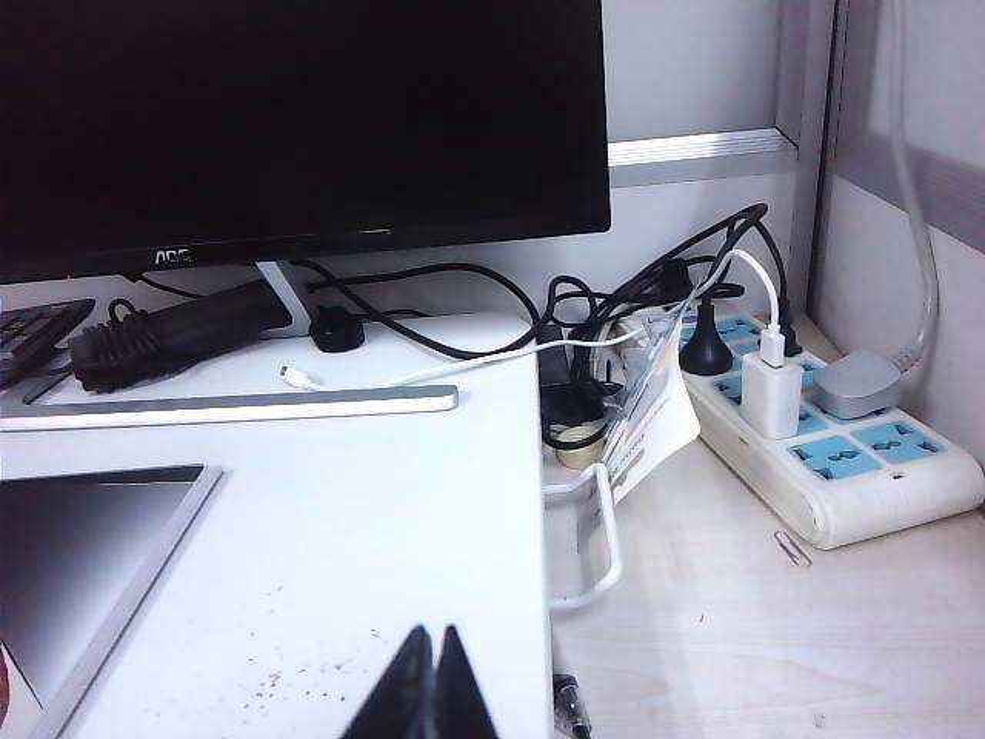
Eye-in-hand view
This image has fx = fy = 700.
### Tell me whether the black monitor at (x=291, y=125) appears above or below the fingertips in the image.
Above.

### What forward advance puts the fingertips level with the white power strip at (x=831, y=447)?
24.4 centimetres.

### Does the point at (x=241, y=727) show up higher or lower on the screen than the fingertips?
Lower.

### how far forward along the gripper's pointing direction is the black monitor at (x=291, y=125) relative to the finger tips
35.4 centimetres.

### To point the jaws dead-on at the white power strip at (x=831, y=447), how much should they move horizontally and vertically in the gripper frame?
18.3 centimetres right / 15.5 centimetres down.

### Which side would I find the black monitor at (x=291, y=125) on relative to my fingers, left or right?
Left.

